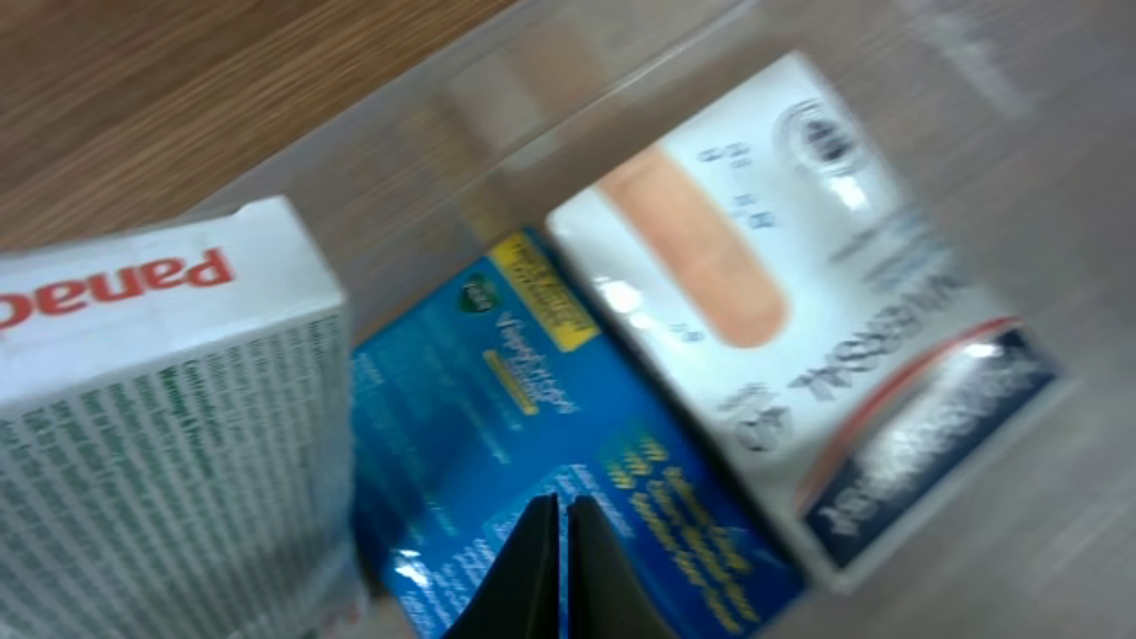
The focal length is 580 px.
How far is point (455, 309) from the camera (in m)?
0.142
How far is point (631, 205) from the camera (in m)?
0.135
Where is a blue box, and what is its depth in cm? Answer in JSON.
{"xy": [506, 414], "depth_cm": 13.5}
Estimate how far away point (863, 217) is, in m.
0.136
